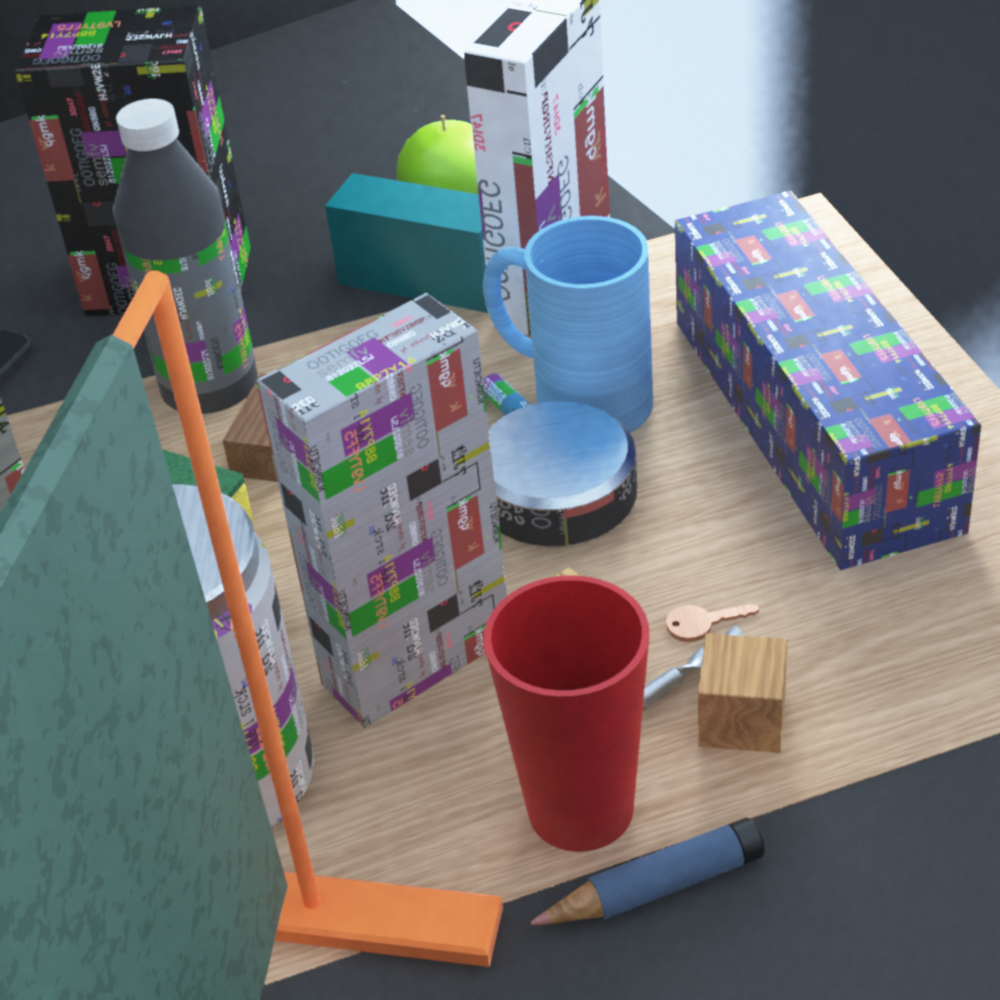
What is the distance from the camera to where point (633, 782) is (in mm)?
813

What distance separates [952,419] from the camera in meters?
0.906

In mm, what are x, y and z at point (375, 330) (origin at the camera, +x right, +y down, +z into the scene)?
(-53, -73, 800)

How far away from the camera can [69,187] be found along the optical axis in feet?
3.579

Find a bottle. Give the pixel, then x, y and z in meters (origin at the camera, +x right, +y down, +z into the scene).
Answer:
[186, 249], at (-0.168, -0.134, 1.000)

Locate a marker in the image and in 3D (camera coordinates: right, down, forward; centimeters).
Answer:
[660, 873], at (6.8, 15.9, 79.3)

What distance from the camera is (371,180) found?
1136mm

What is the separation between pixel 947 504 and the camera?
3.057ft

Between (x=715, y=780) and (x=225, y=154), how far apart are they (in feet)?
1.682

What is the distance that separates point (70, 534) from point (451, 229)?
60.4 cm

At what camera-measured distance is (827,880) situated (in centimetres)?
80.4

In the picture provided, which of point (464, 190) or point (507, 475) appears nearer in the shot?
point (507, 475)

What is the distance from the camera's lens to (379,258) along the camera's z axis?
44.48 inches

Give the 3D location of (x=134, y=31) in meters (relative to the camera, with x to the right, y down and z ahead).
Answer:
(-0.208, -0.266, 1.062)

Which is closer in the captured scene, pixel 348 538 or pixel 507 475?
pixel 348 538

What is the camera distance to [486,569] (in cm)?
88.3

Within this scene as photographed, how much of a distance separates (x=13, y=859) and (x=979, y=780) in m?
0.486

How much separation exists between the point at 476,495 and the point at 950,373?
1.100ft
